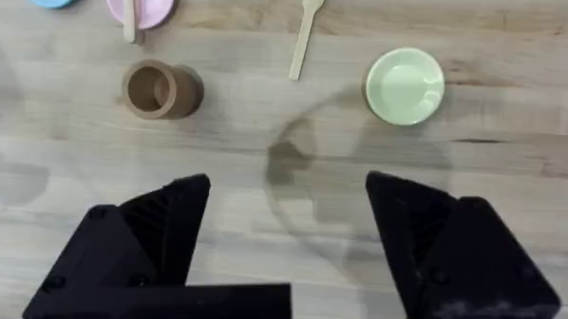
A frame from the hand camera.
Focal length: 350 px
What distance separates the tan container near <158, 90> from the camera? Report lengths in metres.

0.387m

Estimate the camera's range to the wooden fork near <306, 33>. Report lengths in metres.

0.370m

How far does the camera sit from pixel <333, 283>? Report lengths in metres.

0.404m

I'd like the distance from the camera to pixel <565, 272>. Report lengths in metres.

0.375m

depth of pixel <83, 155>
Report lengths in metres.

0.419m

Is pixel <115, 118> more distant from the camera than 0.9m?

no

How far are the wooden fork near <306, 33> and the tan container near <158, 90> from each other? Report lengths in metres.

0.175m

